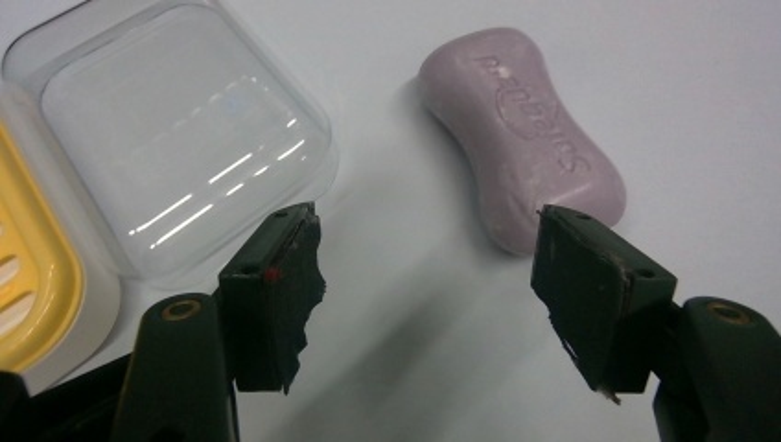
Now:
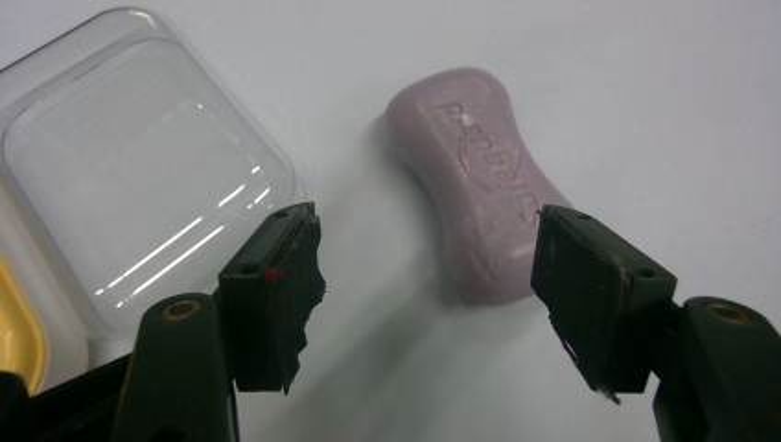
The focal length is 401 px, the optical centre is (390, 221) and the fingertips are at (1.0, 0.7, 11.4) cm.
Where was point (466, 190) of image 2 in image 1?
[504, 138]
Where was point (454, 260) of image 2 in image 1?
[489, 209]
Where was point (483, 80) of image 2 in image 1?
[518, 37]
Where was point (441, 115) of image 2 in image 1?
[478, 67]
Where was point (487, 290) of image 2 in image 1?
[525, 236]
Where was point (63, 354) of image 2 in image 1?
[98, 290]
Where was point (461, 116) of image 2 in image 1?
[498, 69]
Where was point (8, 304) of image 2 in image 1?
[50, 241]
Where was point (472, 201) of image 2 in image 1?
[509, 148]
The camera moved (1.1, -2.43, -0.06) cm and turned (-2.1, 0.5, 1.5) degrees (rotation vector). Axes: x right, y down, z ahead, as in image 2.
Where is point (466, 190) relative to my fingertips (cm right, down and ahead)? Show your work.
Same point in image 1: (504, 138)
Lens distortion: small
Without the rotation = (504, 138) rotated by (2.1, -0.5, -1.5) degrees = (499, 120)
Shift in y = 120 - 190 = -70 px
Pixels from centre = 120 - 221 = -101 px
Depth = (focal length * move down - pixels from centre * move ahead) / shift = (401 * (-2.43) - (-101) * (-0.06)) / (-70) = (-974.43 - 6.06) / (-70) = -980.49 / (-70) = 14.0 cm
Right of the camera = (x - centre x) * depth / focal length = (466 - 390) * 14.0 / 401 = 2.7 cm
Down from the camera = (y - centre y) * depth / focal length = (190 - 221) * 14.0 / 401 = -1.1 cm
Offset = (right, down, depth) - fingertips = (2.7, -1.1, 14.0) - (1.0, 0.7, 11.4) = (1.7, -1.8, 2.6) cm
Between the fingers? no
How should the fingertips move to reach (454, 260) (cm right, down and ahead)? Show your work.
Same point in image 1: (489, 209)
Lens distortion: small
Without the rotation = (489, 209) rotated by (2.1, -0.5, -1.5) degrees = (485, 192)
Shift in y = 192 - 260 = -68 px
Pixels from centre = 192 - 221 = -29 px
Depth = (focal length * move down - pixels from centre * move ahead) / shift = (401 * (-2.43) - (-29) * (-0.06)) / (-68) = (-974.43 - 1.74) / (-68) = -976.17 / (-68) = 14.4 cm
Right of the camera = (x - centre x) * depth / focal length = (454 - 390) * 14.4 / 401 = 2.3 cm
Down from the camera = (y - centre y) * depth / focal length = (260 - 221) * 14.4 / 401 = 1.4 cm
Offset = (right, down, depth) - fingertips = (2.3, 1.4, 14.4) - (1.0, 0.7, 11.4) = (1.3, 0.7, 3.0) cm
Between the fingers? no
